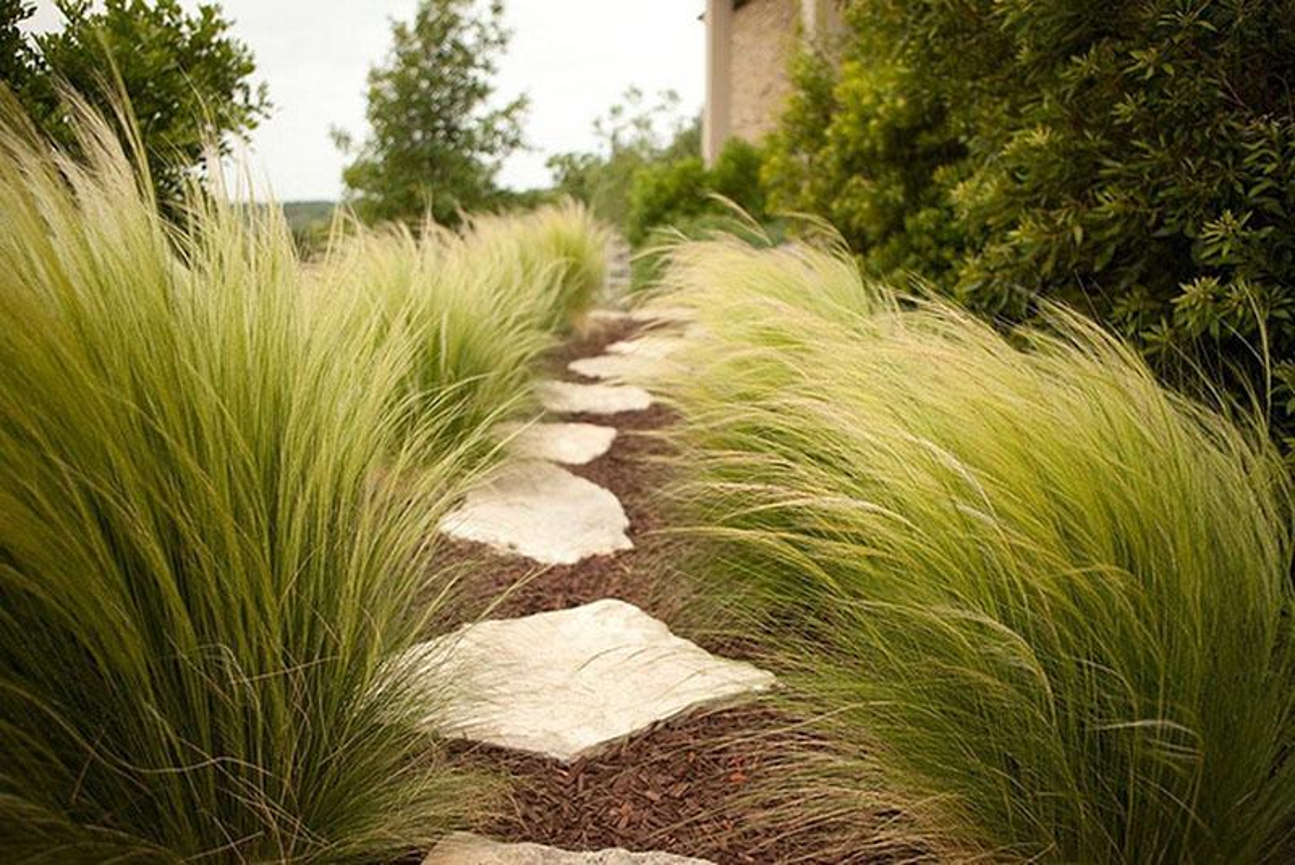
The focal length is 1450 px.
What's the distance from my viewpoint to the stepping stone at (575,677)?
Around 2.010 m.
